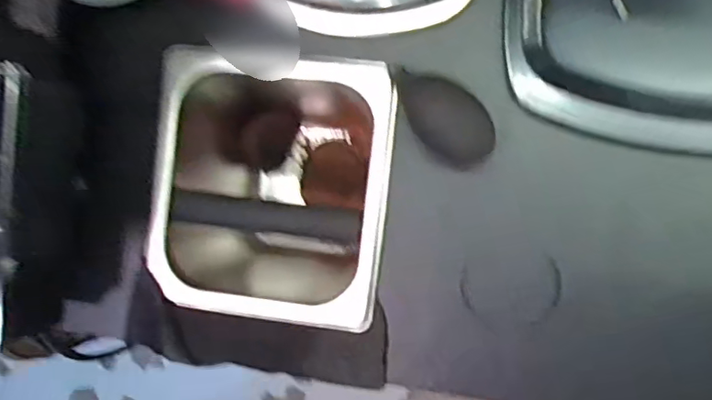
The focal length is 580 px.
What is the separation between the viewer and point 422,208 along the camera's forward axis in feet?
1.255

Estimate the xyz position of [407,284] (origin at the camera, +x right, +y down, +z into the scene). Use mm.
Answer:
(34, 56, 387)

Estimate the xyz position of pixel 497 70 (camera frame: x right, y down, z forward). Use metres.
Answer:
(0.090, -0.082, 0.370)

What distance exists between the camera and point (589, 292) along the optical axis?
368mm

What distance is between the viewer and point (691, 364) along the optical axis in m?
0.361

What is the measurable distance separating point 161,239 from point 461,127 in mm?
220

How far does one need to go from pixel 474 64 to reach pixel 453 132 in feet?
0.176

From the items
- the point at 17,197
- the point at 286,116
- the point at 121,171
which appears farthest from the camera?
the point at 286,116

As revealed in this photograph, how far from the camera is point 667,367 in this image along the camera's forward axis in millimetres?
362

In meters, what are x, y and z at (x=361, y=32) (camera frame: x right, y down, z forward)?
(0.003, -0.108, 0.377)

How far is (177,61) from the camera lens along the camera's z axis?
400mm

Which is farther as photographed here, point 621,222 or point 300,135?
point 300,135

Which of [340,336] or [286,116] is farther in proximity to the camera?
[286,116]

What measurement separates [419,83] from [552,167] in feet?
0.331

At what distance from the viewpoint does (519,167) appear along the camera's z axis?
0.372m

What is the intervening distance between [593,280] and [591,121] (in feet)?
0.330

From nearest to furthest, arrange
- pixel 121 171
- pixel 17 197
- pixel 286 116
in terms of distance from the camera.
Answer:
pixel 17 197, pixel 121 171, pixel 286 116

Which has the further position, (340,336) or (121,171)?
(121,171)

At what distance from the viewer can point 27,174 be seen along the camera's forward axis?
371mm

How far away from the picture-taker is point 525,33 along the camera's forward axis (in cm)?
36.5

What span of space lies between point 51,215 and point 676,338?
40.3 centimetres

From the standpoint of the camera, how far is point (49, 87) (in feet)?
1.207

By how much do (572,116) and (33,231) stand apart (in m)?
0.352
